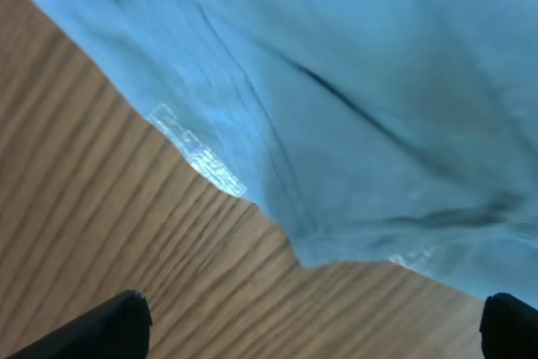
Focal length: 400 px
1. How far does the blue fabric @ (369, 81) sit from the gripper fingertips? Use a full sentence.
The distance separating the blue fabric @ (369, 81) from the fingertips is 9.8 centimeters.
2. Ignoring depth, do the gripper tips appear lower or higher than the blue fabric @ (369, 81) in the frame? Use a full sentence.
The gripper tips are lower in the frame.
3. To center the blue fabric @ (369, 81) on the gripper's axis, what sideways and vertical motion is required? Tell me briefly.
Move 2.2 centimeters to the right and 3.6 centimeters up.
